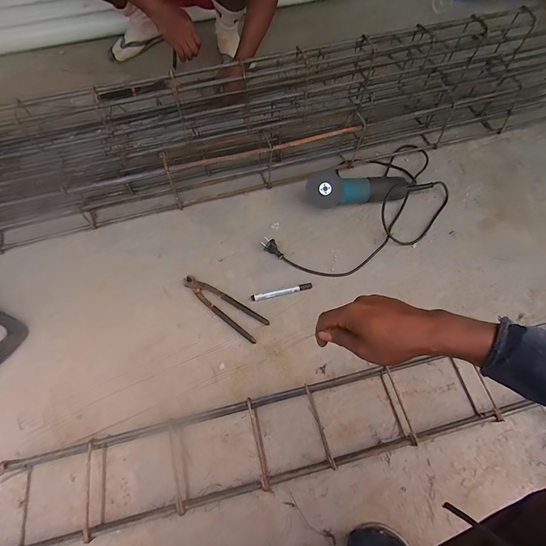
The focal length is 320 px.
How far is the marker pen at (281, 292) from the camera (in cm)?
73.2
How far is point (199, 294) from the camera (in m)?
0.72
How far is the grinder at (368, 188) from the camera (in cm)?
82.2
